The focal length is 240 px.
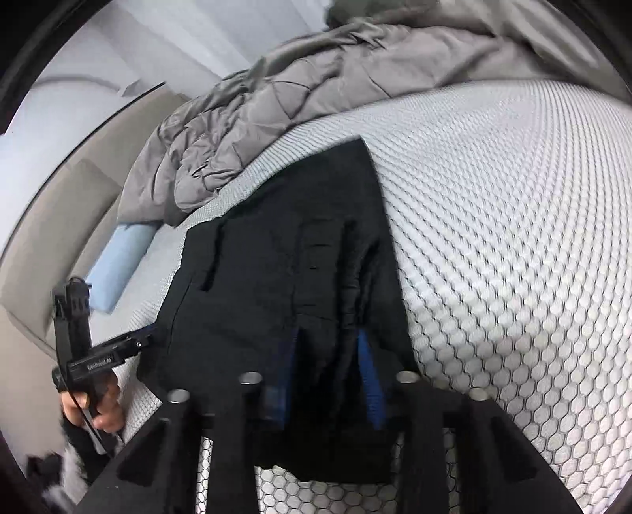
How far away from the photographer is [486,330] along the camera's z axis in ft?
0.332

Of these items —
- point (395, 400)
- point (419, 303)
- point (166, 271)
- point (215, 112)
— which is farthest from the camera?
point (215, 112)

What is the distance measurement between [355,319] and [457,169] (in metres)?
0.157

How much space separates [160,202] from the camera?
0.666 meters

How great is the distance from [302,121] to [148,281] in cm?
53.7

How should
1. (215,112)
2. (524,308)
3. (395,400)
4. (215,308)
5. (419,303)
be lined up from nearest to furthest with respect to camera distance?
1. (395,400)
2. (524,308)
3. (419,303)
4. (215,308)
5. (215,112)

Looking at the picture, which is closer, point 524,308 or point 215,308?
point 524,308

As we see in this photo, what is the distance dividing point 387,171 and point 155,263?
601mm

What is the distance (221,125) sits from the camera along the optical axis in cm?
59.7

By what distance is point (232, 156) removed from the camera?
20.45 inches

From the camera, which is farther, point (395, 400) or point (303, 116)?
point (303, 116)

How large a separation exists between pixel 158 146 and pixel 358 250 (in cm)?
98.5

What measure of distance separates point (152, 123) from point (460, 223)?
1877 mm

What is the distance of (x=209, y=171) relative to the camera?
539 millimetres

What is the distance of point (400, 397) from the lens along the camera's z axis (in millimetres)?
70

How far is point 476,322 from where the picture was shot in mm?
106

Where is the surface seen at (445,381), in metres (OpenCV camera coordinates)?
(0.060, 0.054, 0.099)

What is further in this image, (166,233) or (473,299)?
(166,233)

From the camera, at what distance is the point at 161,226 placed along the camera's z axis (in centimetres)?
78.3

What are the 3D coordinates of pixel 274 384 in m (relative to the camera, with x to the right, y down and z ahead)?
(-0.017, 0.039, 0.077)

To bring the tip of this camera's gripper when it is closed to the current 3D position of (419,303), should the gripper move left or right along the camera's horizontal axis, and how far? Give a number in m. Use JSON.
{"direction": "right", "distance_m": 0.054}

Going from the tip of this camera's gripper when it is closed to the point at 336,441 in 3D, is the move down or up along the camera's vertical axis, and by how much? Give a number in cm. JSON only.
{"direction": "down", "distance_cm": 4.9}

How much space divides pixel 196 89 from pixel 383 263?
2007 millimetres

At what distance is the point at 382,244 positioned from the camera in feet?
0.516

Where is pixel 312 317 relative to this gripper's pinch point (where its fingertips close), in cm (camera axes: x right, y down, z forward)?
(-0.7, -1.1, 0.6)

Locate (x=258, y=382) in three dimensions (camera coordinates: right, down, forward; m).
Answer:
(-0.022, 0.038, 0.076)

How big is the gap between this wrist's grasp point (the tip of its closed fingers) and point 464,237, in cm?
10.9
